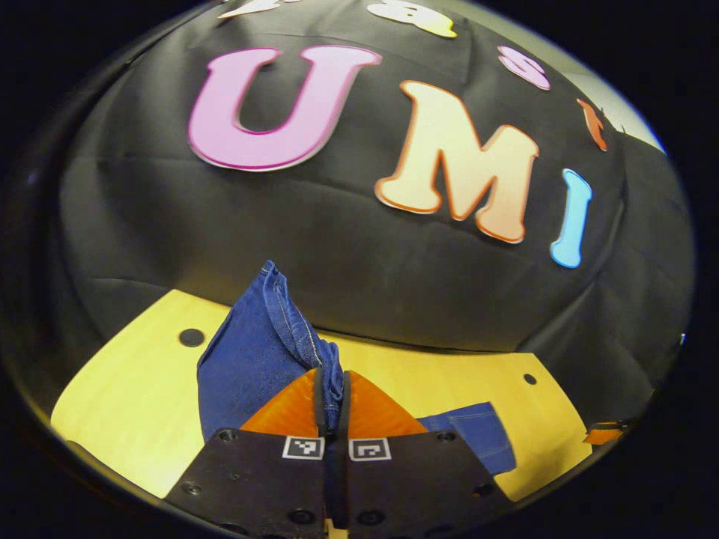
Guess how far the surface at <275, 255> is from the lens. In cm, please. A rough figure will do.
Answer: It's roughly 40 cm from the lens.
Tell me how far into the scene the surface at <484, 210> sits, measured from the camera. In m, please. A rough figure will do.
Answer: That's 0.37 m.
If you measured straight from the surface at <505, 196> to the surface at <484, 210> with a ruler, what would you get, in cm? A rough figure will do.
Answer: Roughly 6 cm.
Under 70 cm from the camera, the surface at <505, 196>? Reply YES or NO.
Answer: YES
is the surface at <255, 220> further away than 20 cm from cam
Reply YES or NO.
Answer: YES
